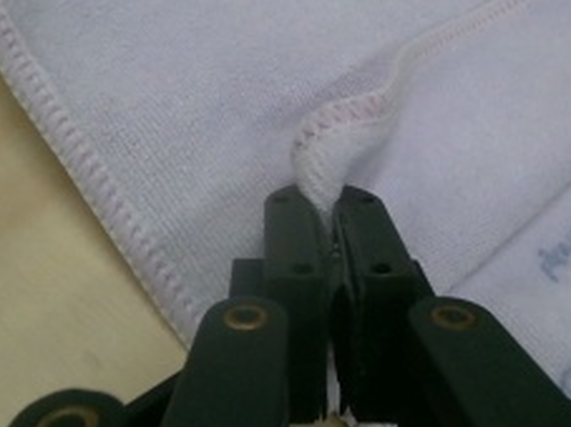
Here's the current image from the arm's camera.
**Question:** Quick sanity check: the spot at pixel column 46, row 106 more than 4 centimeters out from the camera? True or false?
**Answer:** True.

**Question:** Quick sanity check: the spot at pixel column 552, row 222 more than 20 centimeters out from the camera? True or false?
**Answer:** False.

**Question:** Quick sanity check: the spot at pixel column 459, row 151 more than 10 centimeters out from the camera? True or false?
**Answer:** True.

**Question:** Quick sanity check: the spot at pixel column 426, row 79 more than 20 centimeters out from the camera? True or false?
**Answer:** False.

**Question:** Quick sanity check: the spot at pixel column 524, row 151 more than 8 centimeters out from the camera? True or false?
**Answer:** True.

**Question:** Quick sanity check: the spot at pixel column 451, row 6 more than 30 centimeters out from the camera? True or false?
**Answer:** False.

